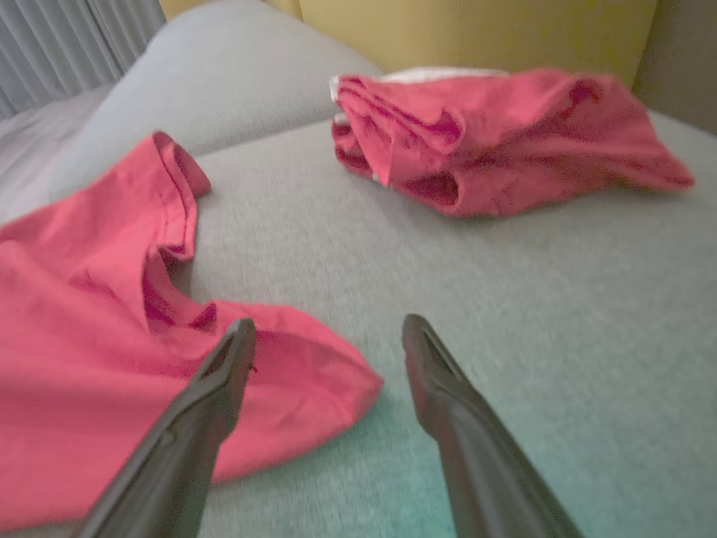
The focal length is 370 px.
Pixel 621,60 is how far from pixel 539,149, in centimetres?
50.6 centimetres.
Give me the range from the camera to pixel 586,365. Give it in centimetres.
13.7 centimetres.
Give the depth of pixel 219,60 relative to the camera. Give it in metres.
0.705 metres.
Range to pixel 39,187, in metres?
1.443 metres.
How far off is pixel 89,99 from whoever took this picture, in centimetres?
263.5 centimetres.
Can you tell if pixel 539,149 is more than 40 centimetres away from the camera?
No.
